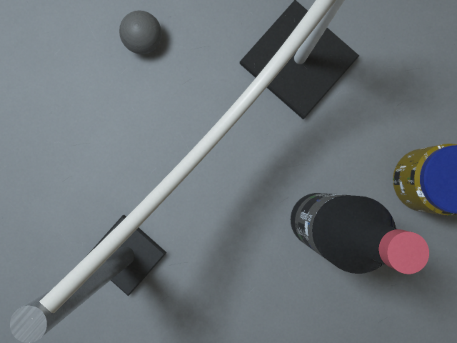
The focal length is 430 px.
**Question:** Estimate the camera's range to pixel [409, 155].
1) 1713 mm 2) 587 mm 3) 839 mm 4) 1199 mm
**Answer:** 2) 587 mm

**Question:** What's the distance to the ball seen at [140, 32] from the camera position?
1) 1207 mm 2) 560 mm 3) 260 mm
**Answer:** 2) 560 mm

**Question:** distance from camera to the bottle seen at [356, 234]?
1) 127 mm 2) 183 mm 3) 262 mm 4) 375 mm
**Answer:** 4) 375 mm

